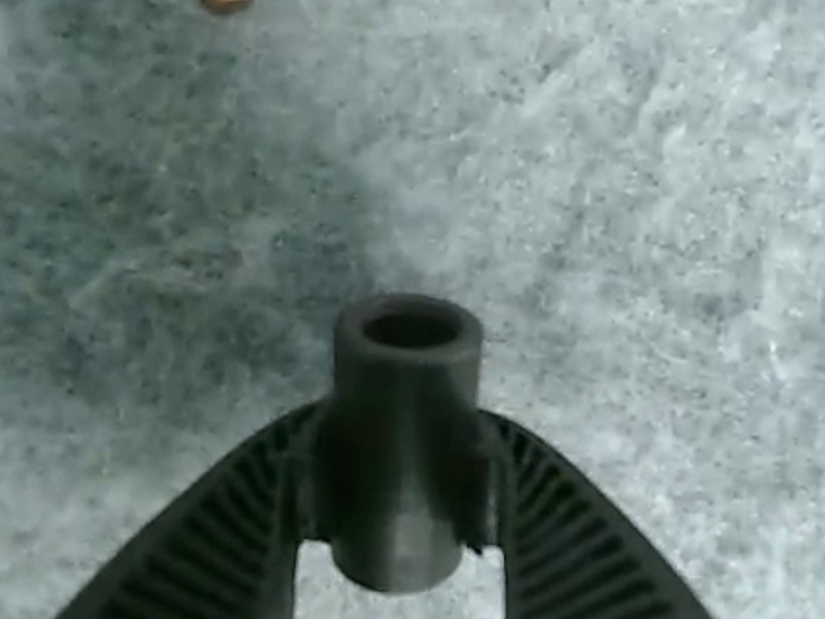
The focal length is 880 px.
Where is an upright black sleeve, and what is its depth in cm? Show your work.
Position in the image: (405, 431)
Opposite edges: (401, 294), (401, 592)
Span in the image = 592 - 294 = 298 px
Physical span ≈ 3.8 cm
Depth = focal length · physical span / span in the image = 880 · 3.8 / 298 = 11.2 cm
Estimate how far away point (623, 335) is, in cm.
16.2
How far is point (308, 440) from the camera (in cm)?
11.0
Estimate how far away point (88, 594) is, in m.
0.084
